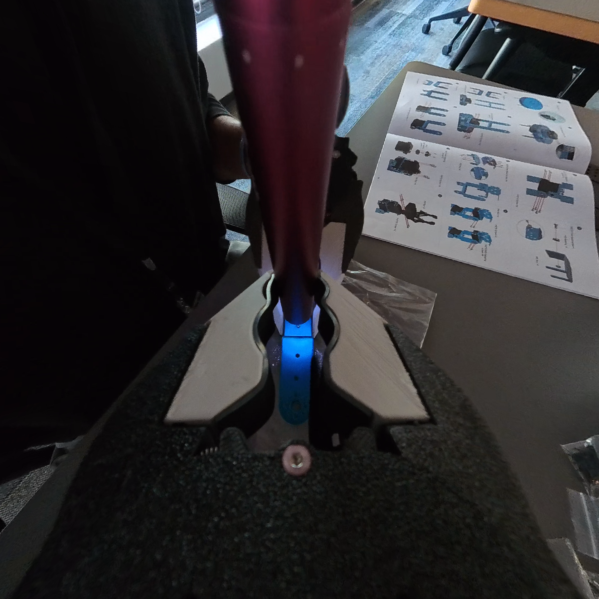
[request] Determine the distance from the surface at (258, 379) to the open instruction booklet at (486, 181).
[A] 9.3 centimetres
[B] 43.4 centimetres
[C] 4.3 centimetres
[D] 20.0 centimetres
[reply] B
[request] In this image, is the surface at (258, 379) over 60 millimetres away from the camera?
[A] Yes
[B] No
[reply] A
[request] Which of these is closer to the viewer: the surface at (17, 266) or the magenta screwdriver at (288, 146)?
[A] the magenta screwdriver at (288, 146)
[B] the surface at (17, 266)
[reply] A
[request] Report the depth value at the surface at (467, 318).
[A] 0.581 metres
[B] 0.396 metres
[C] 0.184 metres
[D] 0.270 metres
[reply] D
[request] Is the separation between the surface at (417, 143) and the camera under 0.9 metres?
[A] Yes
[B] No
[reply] A
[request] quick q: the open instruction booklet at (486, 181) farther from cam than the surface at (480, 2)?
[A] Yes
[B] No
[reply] B
